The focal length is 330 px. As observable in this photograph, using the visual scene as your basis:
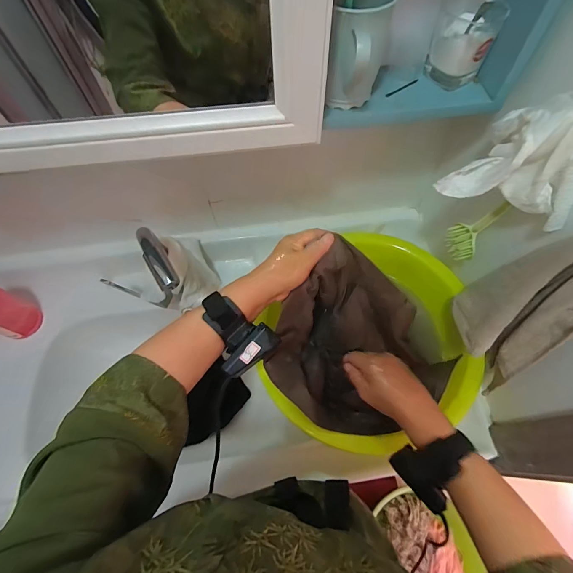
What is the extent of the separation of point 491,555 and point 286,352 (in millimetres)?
299

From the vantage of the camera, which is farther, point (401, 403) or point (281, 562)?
point (401, 403)

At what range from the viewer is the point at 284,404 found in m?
0.48

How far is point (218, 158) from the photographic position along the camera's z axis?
2.004ft

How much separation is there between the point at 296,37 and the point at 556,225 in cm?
31.9

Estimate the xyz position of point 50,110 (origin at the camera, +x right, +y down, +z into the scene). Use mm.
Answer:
(-799, -598, 1148)

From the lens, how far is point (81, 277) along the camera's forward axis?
68.3 centimetres

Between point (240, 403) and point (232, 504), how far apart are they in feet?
1.40

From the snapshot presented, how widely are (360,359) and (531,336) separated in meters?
0.20

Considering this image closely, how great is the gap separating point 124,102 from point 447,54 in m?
0.47

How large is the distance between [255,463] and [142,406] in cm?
29.3

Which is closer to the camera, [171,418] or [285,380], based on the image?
[171,418]

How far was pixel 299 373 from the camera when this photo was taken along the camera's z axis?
1.589 ft

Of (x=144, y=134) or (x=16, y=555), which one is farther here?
(x=144, y=134)

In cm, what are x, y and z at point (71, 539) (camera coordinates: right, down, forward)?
(-14.3, 16.8, 23.2)

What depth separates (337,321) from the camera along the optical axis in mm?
486

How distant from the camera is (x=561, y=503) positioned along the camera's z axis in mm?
1142

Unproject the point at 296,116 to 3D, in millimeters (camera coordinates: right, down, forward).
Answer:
(10, -170, 329)

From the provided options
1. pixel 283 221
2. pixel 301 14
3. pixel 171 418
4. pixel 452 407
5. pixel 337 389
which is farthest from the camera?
pixel 283 221

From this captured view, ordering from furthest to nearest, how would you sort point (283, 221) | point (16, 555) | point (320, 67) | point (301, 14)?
1. point (283, 221)
2. point (320, 67)
3. point (301, 14)
4. point (16, 555)

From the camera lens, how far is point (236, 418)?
0.70 metres

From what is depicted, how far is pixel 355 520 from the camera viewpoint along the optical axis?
40.5 cm

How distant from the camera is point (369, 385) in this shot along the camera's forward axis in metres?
0.40
